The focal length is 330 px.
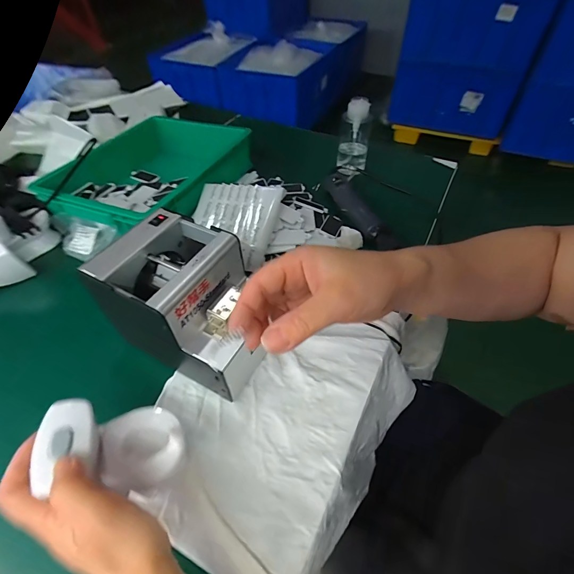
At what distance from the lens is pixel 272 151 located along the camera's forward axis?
834 mm

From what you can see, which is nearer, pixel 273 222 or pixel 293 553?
pixel 293 553

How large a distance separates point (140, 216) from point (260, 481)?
390 millimetres

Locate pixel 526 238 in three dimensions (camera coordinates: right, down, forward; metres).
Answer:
(0.232, -0.047, 0.319)

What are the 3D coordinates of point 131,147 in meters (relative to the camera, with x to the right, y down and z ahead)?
(-0.328, -0.294, 0.694)

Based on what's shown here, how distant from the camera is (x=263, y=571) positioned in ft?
0.958

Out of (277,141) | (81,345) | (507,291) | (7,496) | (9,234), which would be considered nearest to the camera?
(7,496)

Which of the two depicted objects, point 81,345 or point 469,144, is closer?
point 81,345

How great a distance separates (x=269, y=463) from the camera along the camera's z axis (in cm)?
35.1

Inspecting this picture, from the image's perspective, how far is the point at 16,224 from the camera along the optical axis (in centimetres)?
51.5

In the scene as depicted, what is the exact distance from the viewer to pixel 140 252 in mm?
378

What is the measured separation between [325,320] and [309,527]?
227 mm

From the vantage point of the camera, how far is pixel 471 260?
282 millimetres

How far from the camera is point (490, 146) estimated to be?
2.009 metres

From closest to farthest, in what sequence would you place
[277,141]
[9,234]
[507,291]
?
[507,291], [9,234], [277,141]

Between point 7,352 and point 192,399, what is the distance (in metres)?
0.385

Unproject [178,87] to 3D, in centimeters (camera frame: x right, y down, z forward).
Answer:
(-64.9, -119.8, 197.6)

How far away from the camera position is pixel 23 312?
0.556 metres

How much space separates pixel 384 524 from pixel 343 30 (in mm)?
2855

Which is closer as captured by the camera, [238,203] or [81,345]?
[238,203]

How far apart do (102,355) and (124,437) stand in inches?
14.71

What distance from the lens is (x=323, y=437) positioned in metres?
0.365

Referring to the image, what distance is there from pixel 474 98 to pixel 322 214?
2.016m
